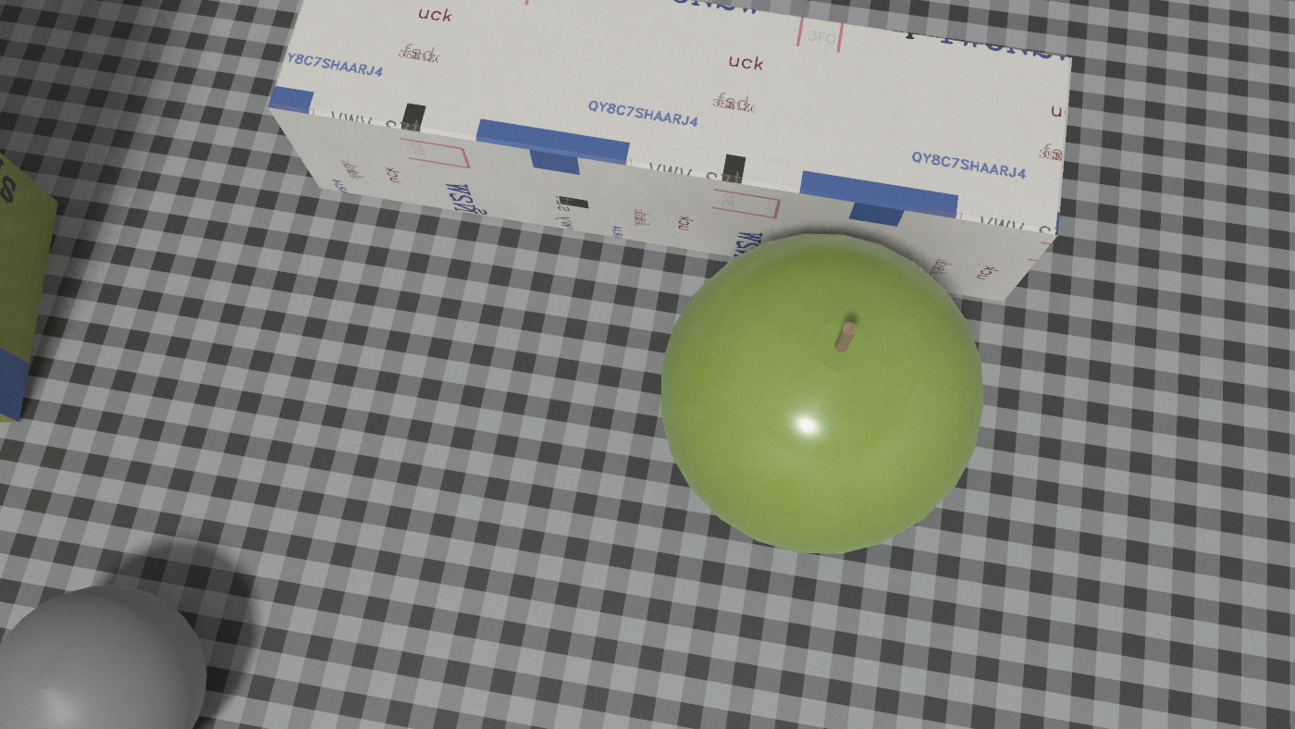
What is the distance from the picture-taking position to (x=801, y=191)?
0.247 meters

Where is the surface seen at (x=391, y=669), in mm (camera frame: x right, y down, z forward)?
(-60, 71, 258)

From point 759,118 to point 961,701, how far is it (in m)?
0.142

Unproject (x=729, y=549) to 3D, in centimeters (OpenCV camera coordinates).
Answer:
(2.0, 4.4, 26.5)

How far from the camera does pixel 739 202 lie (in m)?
0.257

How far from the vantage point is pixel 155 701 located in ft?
0.735

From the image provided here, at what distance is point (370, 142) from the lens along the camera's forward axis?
263 millimetres

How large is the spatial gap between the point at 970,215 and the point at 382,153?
139mm

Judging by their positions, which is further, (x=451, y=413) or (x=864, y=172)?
(x=451, y=413)

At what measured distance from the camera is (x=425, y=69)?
0.844 ft

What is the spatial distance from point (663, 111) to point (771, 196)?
0.032m

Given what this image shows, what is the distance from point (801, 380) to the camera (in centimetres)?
21.2

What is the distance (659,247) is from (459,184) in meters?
0.054

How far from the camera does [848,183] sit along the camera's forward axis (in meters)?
0.247

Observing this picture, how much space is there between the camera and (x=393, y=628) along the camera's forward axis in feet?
0.854

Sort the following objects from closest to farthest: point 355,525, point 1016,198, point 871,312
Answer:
point 871,312, point 1016,198, point 355,525

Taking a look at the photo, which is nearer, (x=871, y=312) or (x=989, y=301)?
(x=871, y=312)
